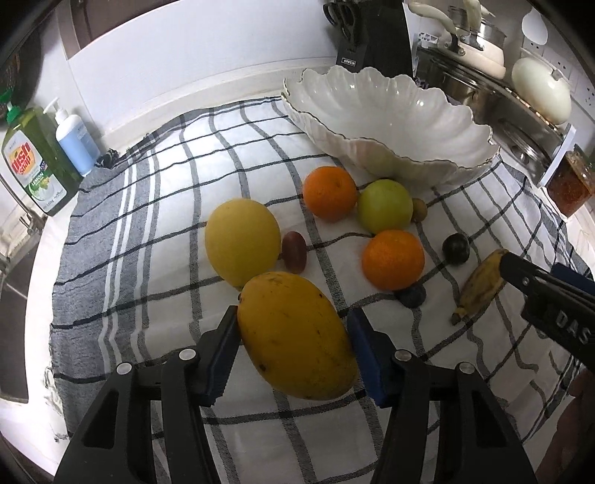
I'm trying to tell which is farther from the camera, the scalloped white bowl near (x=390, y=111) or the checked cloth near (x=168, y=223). The scalloped white bowl, by depth.
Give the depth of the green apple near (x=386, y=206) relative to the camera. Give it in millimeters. Around 166 mm.
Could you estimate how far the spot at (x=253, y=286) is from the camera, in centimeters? Close to 10.7 cm.
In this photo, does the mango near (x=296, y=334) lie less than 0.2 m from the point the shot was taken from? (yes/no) yes
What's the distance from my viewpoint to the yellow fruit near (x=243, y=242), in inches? The depth is 5.6 in.
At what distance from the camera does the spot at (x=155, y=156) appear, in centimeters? Around 28.4 cm.
